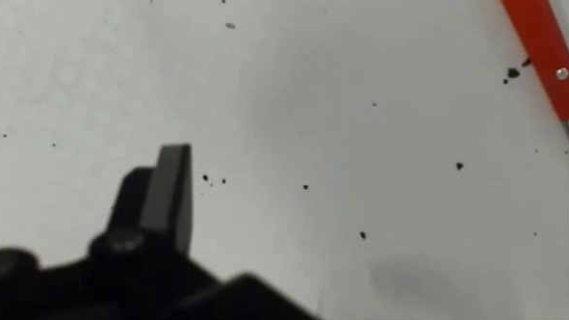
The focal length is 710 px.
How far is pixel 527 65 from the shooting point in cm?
30.9

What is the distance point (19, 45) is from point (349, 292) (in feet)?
0.635

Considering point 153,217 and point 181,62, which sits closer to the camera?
point 153,217

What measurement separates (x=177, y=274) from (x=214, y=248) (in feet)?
0.759

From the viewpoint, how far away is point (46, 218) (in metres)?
0.343

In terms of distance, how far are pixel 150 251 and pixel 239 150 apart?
21.4cm

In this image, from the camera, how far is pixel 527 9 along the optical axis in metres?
0.294

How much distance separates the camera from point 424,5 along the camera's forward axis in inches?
12.07

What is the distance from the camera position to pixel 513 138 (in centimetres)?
31.7

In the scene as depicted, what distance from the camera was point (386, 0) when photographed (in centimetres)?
30.7

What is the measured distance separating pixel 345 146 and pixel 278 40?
57mm

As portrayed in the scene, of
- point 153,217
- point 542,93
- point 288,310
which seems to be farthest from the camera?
point 542,93

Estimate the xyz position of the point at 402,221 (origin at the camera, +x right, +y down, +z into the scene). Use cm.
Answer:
(5.3, 2.7, 32.9)

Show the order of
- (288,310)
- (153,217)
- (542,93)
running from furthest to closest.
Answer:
(542,93)
(153,217)
(288,310)

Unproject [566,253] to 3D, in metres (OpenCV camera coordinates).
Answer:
(0.125, 0.041, 0.327)

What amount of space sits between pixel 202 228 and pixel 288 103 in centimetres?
7.3

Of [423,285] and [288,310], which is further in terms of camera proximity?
[423,285]

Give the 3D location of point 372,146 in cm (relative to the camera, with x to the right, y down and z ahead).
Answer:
(3.9, -0.7, 32.2)

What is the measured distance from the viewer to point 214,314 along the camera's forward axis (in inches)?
3.72

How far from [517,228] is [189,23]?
0.174m

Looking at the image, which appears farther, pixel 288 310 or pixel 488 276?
pixel 488 276

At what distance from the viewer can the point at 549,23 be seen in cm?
29.4

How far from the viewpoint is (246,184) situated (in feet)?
1.086
